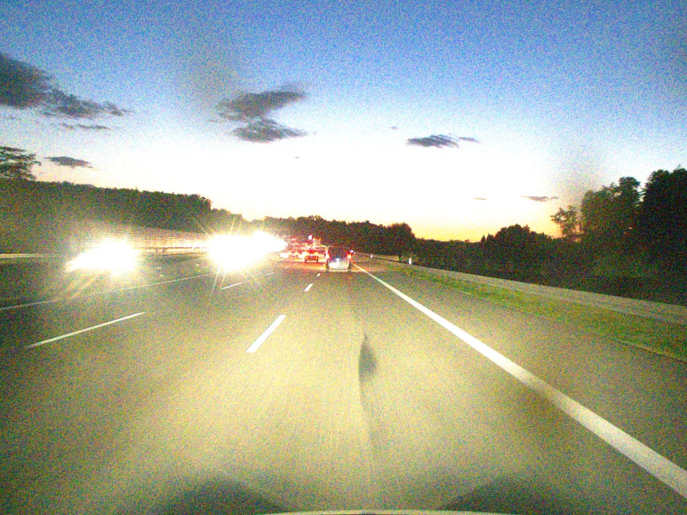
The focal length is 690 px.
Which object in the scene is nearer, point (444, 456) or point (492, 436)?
point (444, 456)

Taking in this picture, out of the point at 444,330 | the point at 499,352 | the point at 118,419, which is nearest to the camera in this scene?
the point at 118,419

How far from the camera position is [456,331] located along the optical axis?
14339mm

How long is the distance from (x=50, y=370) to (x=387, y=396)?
14.3ft

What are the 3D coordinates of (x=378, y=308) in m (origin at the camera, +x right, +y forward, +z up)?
(1.00, 19.88, -1.40)

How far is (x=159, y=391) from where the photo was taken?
25.4ft

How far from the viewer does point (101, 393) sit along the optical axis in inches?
300

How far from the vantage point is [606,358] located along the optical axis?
10765 mm

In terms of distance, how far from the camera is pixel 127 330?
13.6m

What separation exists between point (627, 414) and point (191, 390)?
4687 mm

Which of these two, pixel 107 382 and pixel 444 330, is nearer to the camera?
pixel 107 382

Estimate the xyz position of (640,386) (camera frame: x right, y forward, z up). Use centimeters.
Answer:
(365, 842, -151)

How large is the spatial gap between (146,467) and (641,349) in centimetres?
962

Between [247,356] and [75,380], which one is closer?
[75,380]

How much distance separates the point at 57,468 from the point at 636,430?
16.0 ft

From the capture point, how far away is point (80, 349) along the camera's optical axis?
10709mm

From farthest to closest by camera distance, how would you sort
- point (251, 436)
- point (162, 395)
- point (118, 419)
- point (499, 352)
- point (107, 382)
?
point (499, 352), point (107, 382), point (162, 395), point (118, 419), point (251, 436)

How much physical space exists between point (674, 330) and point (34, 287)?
1864 centimetres

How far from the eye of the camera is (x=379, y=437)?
5866 mm

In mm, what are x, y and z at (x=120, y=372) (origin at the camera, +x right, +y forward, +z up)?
(-2805, 8827, -1382)

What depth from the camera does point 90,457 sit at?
522cm

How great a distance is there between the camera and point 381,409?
6.92m

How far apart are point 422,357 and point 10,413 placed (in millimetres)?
5899
